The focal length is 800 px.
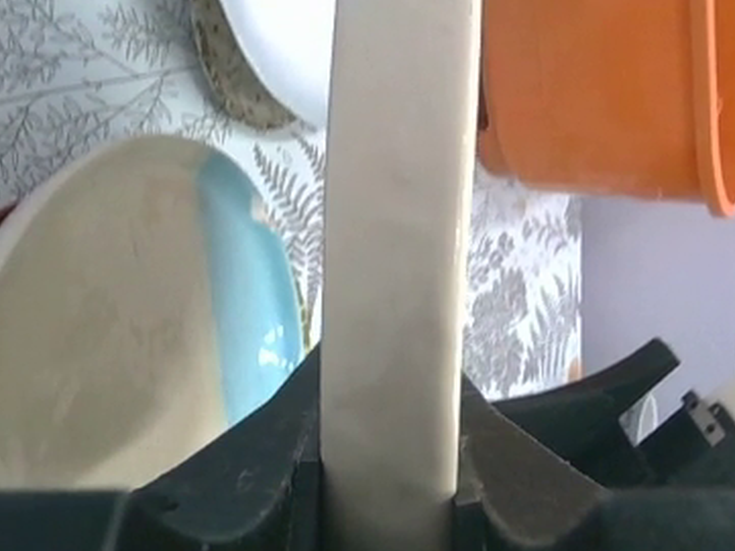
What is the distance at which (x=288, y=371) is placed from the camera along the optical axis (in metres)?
0.355

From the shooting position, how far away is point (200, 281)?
29.0 cm

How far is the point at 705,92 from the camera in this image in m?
0.444

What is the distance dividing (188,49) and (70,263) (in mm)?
150

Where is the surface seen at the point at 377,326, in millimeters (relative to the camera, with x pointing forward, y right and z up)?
(82, 1, -5)

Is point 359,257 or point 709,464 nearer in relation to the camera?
point 359,257

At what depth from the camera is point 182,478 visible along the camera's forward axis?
0.083 metres

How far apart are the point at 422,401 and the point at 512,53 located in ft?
1.539

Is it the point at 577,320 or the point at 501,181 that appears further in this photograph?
the point at 577,320

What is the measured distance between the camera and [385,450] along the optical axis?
83 mm

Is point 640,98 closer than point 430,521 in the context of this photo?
No

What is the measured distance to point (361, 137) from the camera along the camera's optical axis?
0.081m

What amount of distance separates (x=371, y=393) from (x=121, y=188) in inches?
6.94

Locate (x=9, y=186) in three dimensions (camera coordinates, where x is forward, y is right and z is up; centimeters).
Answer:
(27.2, -12.1, 3.0)

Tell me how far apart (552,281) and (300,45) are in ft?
1.409

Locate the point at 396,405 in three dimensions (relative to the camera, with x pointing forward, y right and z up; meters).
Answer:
(0.082, 0.003, -0.013)

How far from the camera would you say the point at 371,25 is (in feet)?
0.269

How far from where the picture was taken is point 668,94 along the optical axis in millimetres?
458

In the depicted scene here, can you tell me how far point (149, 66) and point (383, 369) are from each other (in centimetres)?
27.0

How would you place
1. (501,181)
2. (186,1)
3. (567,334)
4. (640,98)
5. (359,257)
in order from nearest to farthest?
(359,257), (186,1), (640,98), (501,181), (567,334)

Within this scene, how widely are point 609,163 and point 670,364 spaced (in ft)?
0.466

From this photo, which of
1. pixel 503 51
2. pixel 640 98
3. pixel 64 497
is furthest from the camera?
pixel 503 51

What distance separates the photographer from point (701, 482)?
400 millimetres
